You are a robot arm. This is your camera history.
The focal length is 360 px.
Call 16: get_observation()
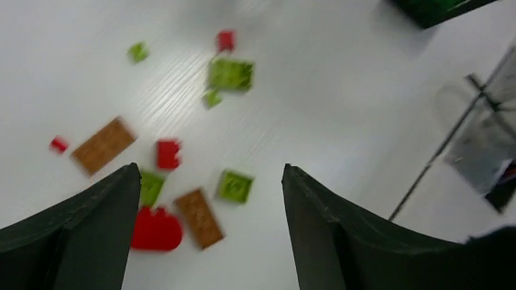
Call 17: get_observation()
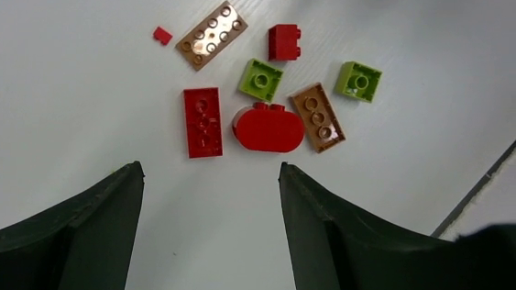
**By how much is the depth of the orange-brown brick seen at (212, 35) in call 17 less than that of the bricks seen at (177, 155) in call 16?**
2.7 in

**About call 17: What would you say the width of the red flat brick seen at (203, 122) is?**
~1.3 in

